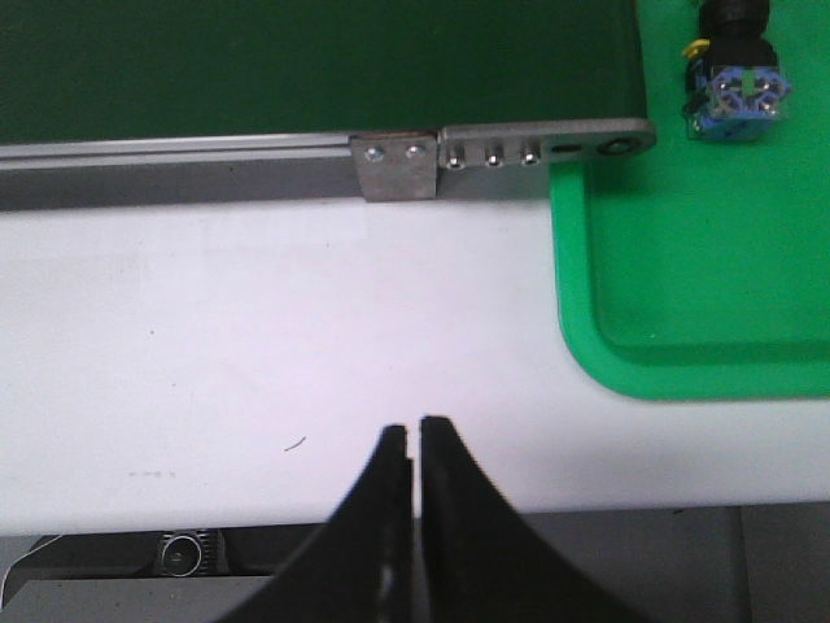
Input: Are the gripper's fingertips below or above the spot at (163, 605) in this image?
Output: In the image, the gripper's fingertips are above the spot at (163, 605).
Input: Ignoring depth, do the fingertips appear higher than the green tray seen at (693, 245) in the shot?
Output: No.
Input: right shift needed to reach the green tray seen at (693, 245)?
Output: Yes
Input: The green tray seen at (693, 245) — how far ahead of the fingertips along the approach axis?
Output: Something like 18.8cm.
